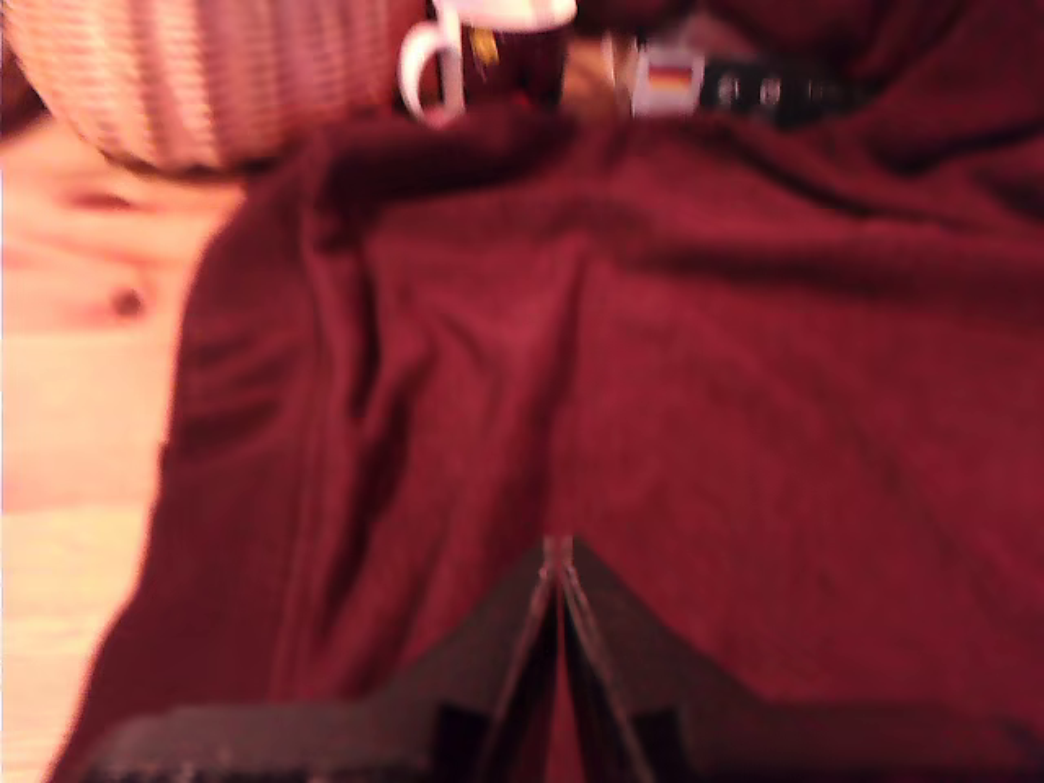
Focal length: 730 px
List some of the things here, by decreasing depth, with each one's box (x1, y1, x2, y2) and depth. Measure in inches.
- brown and white mug: [398, 0, 577, 124]; 15.7 in
- wicker basket: [5, 0, 424, 170]; 14.1 in
- dark red cloth: [52, 0, 1044, 781]; 12.7 in

